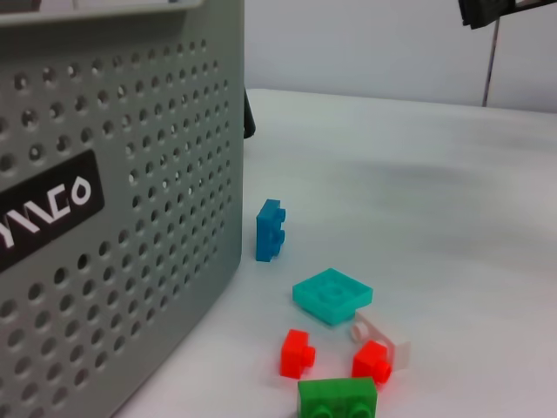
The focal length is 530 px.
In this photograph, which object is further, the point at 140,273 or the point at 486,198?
the point at 486,198

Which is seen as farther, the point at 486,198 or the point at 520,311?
the point at 486,198

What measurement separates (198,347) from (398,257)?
0.506 ft

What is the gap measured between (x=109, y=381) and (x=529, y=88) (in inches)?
27.36

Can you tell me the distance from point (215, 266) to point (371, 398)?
0.352ft

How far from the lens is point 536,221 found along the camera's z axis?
16.01 inches

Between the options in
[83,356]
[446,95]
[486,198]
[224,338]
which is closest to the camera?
[83,356]

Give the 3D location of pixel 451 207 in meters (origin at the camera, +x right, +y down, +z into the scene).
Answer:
(0.144, -0.004, 0.431)

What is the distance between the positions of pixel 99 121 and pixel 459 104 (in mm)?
679

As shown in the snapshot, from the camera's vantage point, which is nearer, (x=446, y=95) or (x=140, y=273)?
(x=140, y=273)

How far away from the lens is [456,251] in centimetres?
36.2

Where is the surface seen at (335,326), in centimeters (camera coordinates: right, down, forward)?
(3.3, 6.0, 28.1)

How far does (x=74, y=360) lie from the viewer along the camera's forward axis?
0.601 ft

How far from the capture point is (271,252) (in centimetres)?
34.6

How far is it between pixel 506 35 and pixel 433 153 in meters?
0.266

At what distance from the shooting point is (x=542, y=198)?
17.66 inches

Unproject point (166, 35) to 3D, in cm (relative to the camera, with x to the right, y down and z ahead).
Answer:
(-4.1, -6.8, 20.3)

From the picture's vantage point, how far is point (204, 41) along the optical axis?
0.233 metres

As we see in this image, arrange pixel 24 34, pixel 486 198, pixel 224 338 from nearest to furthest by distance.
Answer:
1. pixel 24 34
2. pixel 224 338
3. pixel 486 198

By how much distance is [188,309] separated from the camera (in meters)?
0.257

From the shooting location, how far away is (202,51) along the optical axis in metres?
0.231

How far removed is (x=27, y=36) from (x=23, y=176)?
38 mm

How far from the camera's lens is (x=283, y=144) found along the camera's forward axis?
0.586 metres
